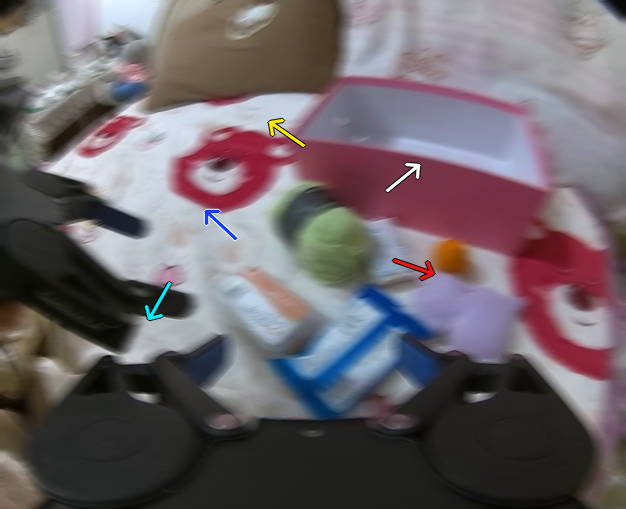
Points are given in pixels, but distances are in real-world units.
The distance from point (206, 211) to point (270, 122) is 25.1 centimeters.
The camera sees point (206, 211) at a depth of 38.4 centimeters.
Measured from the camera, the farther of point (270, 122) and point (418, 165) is point (270, 122).
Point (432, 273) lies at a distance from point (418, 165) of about 10.4 centimeters.
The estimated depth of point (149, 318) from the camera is 28.8 centimeters.
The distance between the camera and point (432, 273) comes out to 26.5 centimeters.
